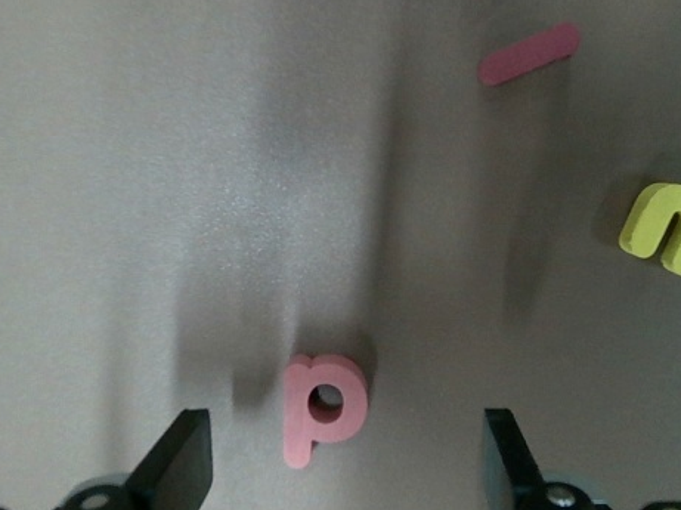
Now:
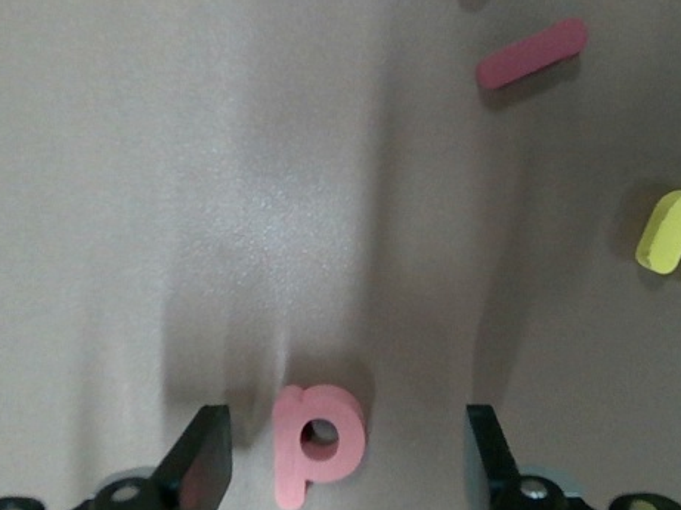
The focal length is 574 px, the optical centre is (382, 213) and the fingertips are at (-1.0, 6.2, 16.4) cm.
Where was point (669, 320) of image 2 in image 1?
[648, 301]
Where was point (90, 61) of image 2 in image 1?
[122, 49]
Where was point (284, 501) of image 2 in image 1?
[291, 460]
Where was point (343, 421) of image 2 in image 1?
[348, 387]
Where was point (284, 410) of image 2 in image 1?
[293, 375]
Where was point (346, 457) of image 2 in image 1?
[350, 420]
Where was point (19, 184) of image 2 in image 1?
[52, 162]
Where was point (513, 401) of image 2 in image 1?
[505, 375]
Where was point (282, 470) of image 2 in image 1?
[291, 431]
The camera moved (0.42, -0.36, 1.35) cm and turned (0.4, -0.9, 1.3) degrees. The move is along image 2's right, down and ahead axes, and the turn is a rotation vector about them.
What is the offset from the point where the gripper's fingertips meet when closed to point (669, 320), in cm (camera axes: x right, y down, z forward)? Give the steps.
In image 1: (648, 301)
Lens distortion: small
Without the rotation = (648, 301) rotated by (-0.4, 0.9, -1.3) degrees = (661, 300)
Shift in y = 300 − 320 = -20 px
Pixels from centre = 300 − 213 = 87 px
Depth = (focal length × move down − pixels from centre × move ahead) ÷ shift = (574 × (-0.36) − 87 × 1.35) ÷ (-20) = (-206.64 − 117.45) ÷ (-20) = -324.09 ÷ (-20) = 16.2 cm
Right of the camera = (x − centre x) × depth ÷ focal length = (669 − 382) × 16.2 ÷ 574 = 8.1 cm
Down from the camera = (y − centre y) × depth ÷ focal length = (320 − 213) × 16.2 ÷ 574 = 3.0 cm
Offset = (right, down, depth) − fingertips = (8.1, 3.0, 16.2) − (-1.0, 6.2, 16.4) = (9.1, -3.2, -0.2) cm
Between the fingers? no
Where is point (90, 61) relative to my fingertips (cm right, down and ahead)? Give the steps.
In image 1: (122, 49)
Lens distortion: small
Without the rotation = (122, 49) rotated by (-0.4, 0.9, -1.3) degrees = (130, 60)
Shift in x = 130 − 90 = 40 px
Pixels from centre = 130 − 382 = -252 px
Depth = (focal length × move right − pixels from centre × move ahead) ÷ shift = (574 × 0.42 − (-252) × 1.35) ÷ 40 = (241.08 − (-340.2)) ÷ 40 = 581.28 ÷ 40 = 14.5 cm
Right of the camera = (x − centre x) × depth ÷ focal length = (90 − 382) × 14.5 ÷ 574 = -7.4 cm
Down from the camera = (y − centre y) × depth ÷ focal length = (61 − 213) × 14.5 ÷ 574 = -3.8 cm
Offset = (right, down, depth) − fingertips = (-7.4, -3.8, 14.5) − (-1.0, 6.2, 16.4) = (-6.4, -10.0, -1.9) cm
Between the fingers? no
